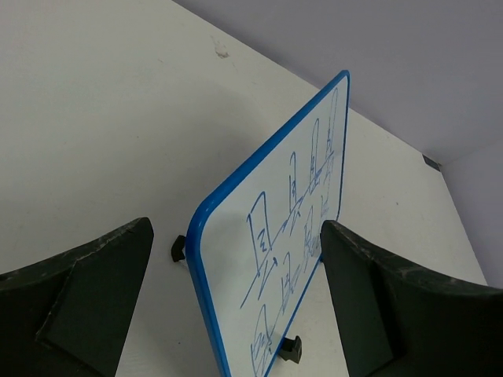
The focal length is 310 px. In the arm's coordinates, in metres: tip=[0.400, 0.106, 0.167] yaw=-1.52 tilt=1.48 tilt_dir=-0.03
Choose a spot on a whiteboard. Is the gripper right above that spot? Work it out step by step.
Whiteboard: at (254, 251)
Going straight down, the gripper lands at: (221, 233)
Gap right in the picture ≈ 0.044 m
Gap up in the picture ≈ 0.009 m, after correcting for the viewing angle (in raw pixels, the point is below the landing spot)
Picture right, in the arm's axes = (cos(yaw), sin(yaw)) = (cos(-1.52), sin(-1.52)) = (0.051, -0.999)
Picture up, in the arm's axes = (-sin(yaw), cos(yaw)) = (0.999, 0.051)
Move = gap right * picture right + gap up * picture up = 0.044 * (0.051, -0.999) + 0.009 * (0.999, 0.051) = (0.011, -0.043) m
New position = tip + move = (0.400, 0.106) + (0.011, -0.043) = (0.411, 0.063) m
Length of the move = sqrt(0.011^2 + (-0.043)^2) = 0.044 m
Lined up (within 0.02 m)? 0.044 >= 0.02, so no
